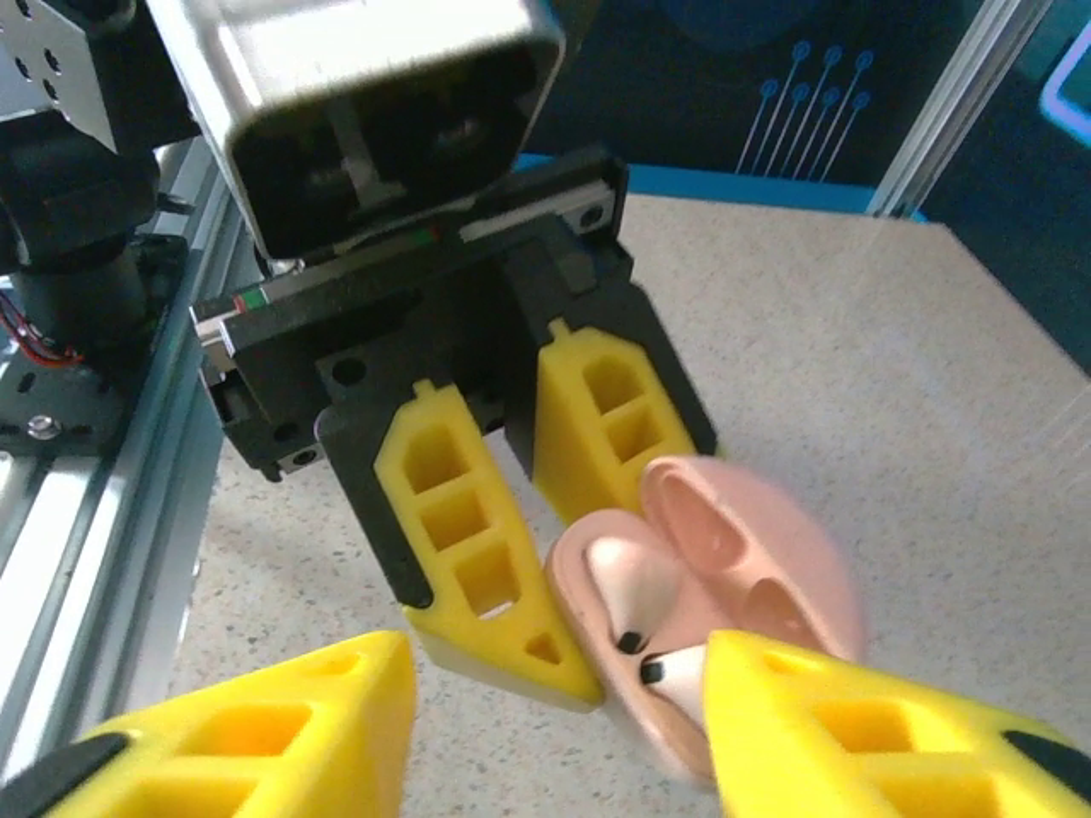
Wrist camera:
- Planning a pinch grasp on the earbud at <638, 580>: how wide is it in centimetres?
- 1.3cm.
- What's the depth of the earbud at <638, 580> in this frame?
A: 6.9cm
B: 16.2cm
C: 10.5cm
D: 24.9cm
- C
